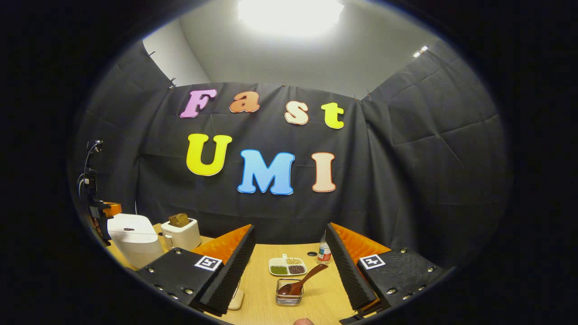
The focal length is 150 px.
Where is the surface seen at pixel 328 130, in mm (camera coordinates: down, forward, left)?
(-299, 1037, -288)

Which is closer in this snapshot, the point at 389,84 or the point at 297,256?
the point at 297,256

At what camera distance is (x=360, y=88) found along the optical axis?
2.030 metres

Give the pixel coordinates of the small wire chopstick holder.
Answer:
(289, 301)

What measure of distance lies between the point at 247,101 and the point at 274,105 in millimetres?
211

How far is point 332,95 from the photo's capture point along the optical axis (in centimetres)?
115.6

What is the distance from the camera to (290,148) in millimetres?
948

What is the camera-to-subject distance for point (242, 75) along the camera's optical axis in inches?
83.36

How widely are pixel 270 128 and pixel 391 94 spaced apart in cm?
102.5

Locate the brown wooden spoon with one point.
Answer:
(297, 286)

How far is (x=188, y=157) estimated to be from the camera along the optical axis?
2.595 feet

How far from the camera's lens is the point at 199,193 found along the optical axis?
2.543 ft

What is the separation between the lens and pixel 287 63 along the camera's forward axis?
1820 mm

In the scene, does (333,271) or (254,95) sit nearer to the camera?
(333,271)

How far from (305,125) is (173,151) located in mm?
998

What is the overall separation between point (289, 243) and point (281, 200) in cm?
33.2

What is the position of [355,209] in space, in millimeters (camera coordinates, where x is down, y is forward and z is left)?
(331, 847, -435)

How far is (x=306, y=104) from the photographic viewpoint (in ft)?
3.511

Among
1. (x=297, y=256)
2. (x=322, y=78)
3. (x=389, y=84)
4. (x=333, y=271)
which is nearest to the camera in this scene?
(x=333, y=271)
